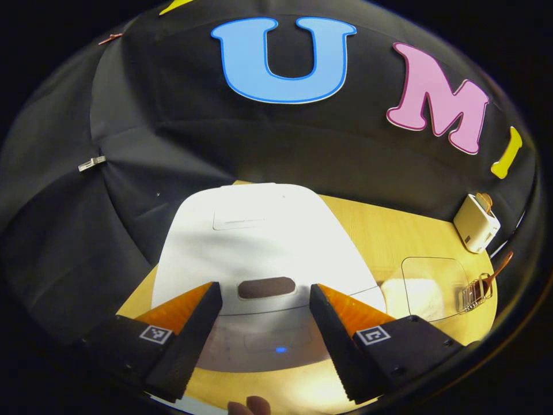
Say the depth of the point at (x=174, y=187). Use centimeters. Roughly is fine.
65 cm.

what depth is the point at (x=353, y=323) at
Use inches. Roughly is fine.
3 in.

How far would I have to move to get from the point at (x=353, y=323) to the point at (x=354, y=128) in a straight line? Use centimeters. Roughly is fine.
46 cm.

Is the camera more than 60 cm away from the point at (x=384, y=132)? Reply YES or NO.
NO.

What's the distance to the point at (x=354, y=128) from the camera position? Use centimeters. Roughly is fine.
39 cm.

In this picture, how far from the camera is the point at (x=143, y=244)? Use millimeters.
635 mm.

